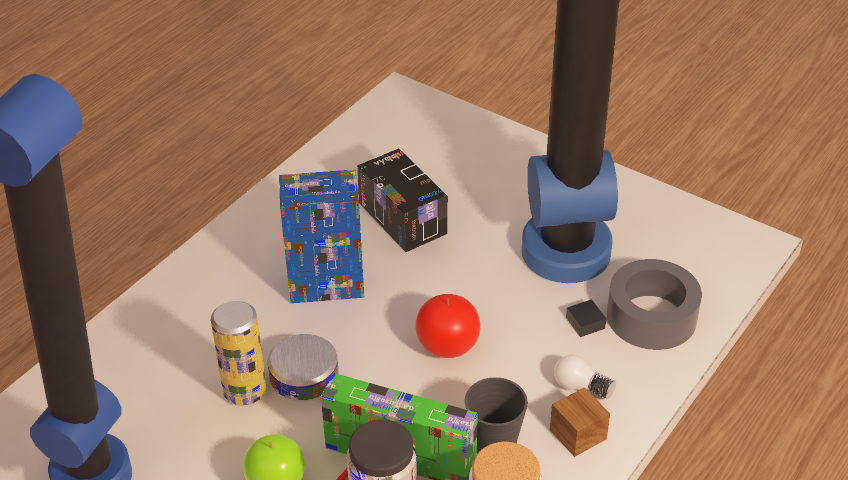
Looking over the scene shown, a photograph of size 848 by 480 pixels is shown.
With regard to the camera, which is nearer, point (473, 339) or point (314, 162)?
point (473, 339)

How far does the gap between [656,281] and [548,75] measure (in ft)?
4.989

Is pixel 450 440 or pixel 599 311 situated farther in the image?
pixel 599 311

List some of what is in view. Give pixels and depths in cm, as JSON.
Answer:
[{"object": "box", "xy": [403, 199], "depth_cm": 176.6}, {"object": "can", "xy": [239, 352], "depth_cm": 152.9}]

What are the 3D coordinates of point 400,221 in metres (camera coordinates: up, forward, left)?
(0.025, 1.766, 0.031)

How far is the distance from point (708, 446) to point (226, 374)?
1093 mm

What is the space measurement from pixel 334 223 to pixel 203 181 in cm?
130.7

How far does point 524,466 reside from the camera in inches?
54.81

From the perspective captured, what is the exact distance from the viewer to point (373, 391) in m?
1.489

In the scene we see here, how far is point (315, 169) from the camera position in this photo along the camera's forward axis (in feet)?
6.312

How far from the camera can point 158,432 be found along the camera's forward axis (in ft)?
5.146

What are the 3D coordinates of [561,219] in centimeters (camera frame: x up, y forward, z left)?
(2.6, 168.4, -17.5)

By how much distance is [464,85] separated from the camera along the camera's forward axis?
10.289 feet

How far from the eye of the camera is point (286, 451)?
1.470 metres

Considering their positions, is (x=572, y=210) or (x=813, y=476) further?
(x=813, y=476)

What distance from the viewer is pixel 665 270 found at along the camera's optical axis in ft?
5.558

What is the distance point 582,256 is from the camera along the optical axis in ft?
5.688

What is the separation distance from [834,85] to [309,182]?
187.4 cm
